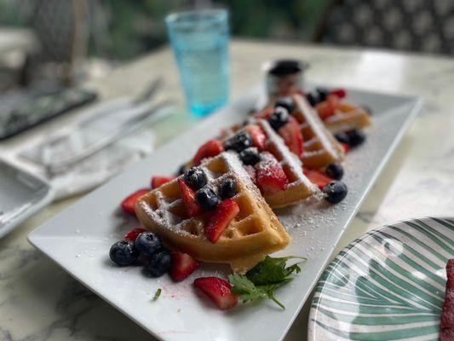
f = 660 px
[request] Say the depth of the mint leaf garnish seen at [263, 280]. A rough figure will do.
[reply] Its depth is about 381 millimeters.
[request] Along the optical axis, what's the offset from the spot at pixel [398, 251] to the white napkin seen at [84, 137]? A rough figure will do.
[reply] Around 220 millimeters, I think.
[request] How far does the camera sit from the waffle seen at [234, 237]? A rough figure will do.
[reply] The depth is 400 millimeters.
[request] Need depth of the strawberry slice seen at [221, 219] from the camera. A rough figure will do.
[reply] Depth: 405 millimeters.
[request] What's the camera's distance to the blueberry seen at [123, 252]? A rough figure will do.
[reply] Its depth is about 404 millimeters.
